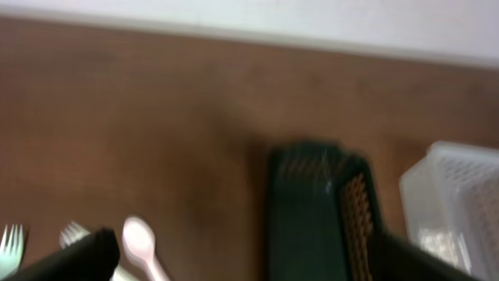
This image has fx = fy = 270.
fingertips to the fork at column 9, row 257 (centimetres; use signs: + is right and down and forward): [-27.1, +18.2, +15.2]
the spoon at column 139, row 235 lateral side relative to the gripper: left
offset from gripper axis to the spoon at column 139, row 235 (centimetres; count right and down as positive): [-12.6, +17.5]
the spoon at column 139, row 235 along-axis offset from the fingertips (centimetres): 18.3
